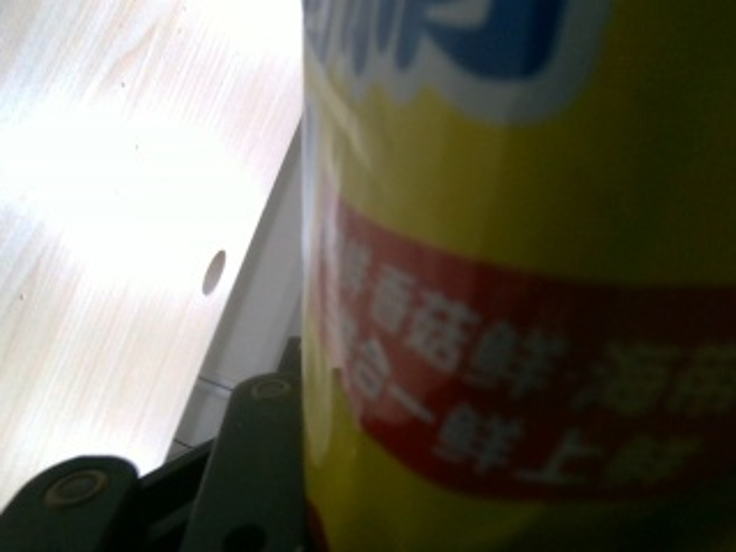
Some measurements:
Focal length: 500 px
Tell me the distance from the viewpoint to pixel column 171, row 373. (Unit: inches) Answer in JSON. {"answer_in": 19.6}
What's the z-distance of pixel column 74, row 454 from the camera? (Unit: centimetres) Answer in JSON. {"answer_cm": 35.8}
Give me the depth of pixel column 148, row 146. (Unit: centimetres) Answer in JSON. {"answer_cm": 32.0}
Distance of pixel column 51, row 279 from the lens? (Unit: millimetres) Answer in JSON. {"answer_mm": 270}
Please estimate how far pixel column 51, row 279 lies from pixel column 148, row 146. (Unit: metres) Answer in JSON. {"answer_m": 0.102}
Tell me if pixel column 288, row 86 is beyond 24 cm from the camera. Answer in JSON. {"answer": true}
